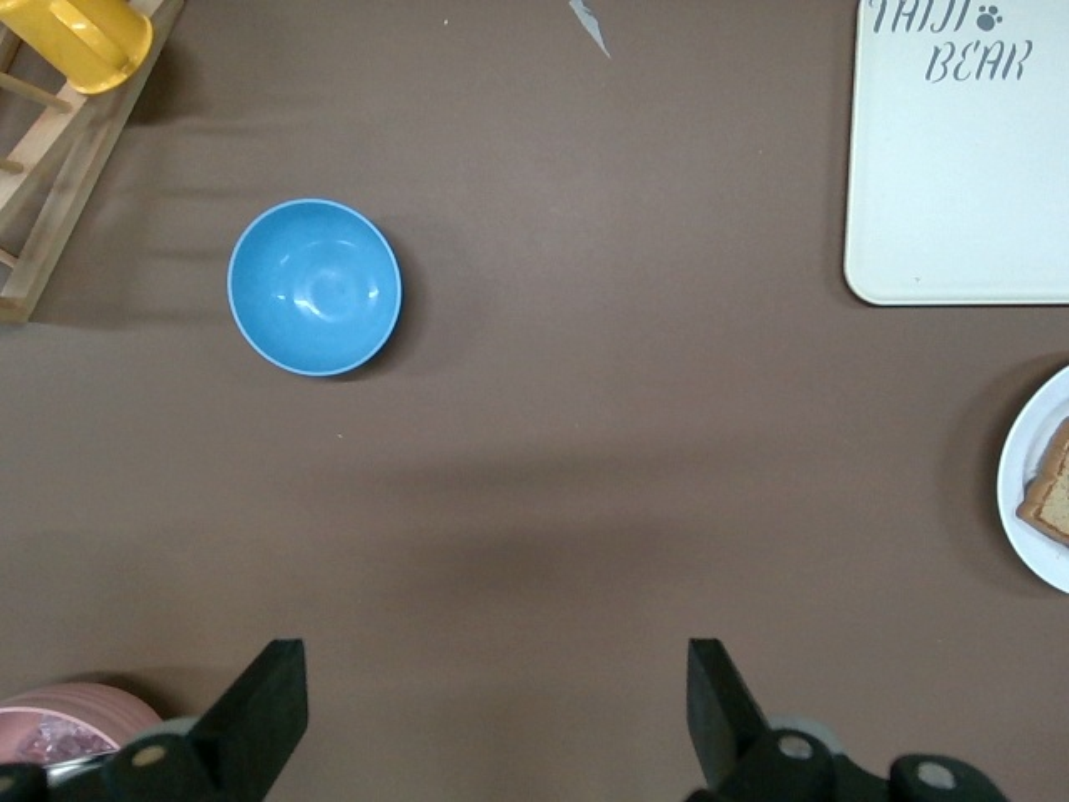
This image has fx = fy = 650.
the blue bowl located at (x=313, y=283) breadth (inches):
5.0
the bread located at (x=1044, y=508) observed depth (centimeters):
52.5
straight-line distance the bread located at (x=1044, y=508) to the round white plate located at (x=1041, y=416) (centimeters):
7.6
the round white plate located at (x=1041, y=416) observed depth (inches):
21.0
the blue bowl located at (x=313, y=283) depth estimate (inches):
20.8
